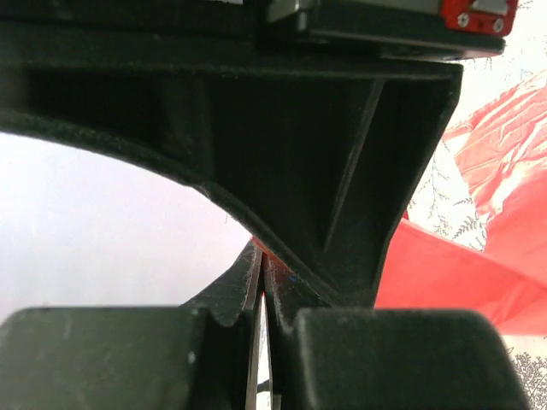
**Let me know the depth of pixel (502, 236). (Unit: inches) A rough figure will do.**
13

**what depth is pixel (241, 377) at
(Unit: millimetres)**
59

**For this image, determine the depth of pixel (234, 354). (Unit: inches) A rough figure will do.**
2

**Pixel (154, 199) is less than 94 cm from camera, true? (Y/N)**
Y.

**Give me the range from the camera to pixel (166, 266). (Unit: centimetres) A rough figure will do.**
56

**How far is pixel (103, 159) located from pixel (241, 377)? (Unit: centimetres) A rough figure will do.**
53

